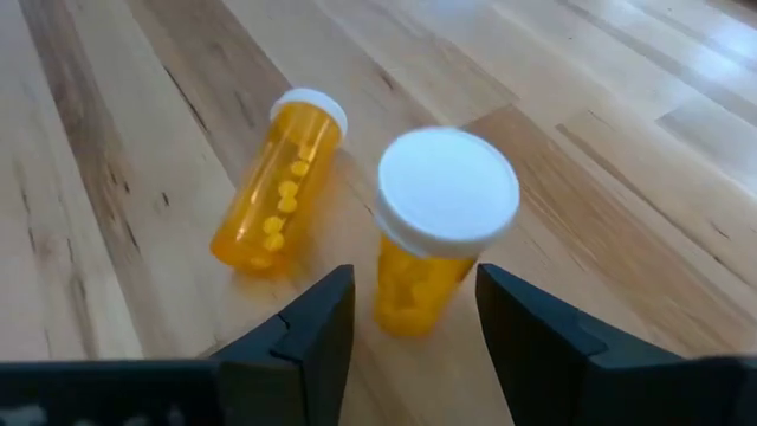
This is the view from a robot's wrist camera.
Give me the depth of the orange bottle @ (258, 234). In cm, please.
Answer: 11.9 cm
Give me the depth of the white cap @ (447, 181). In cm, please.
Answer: 6.8 cm
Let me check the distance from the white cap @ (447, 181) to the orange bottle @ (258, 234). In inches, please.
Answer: 2.8 in
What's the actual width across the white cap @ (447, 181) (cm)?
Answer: 2.5 cm
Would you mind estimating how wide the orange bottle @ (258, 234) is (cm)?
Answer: 2.4 cm
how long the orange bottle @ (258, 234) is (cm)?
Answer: 6.6 cm
